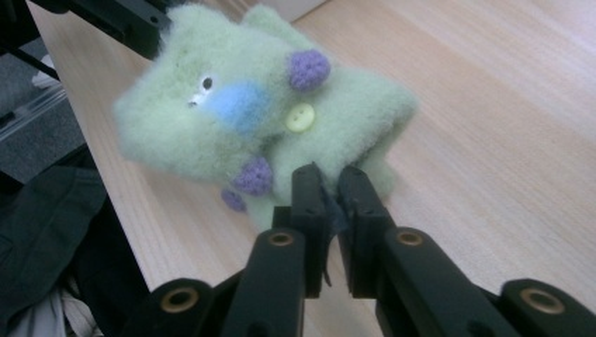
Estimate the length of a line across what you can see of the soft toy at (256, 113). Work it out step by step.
Physical size ≈ 10.8 cm
Opposite edges: (154, 60), (390, 183)
Size in the image = √((390 − 154)² + (183 − 60)²) = 266 px
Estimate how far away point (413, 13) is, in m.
0.17
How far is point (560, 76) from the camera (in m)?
0.14
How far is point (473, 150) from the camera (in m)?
0.13
